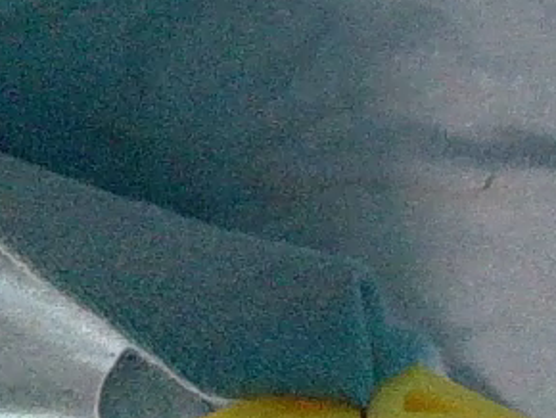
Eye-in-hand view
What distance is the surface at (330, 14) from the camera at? 0.217 metres
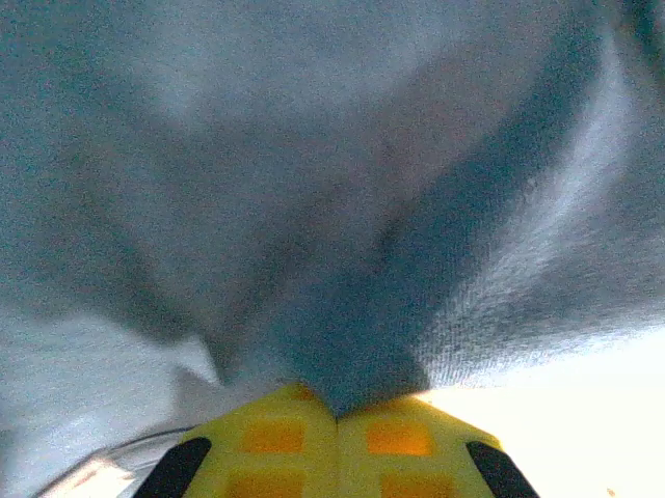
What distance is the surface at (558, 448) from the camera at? 0.112 metres
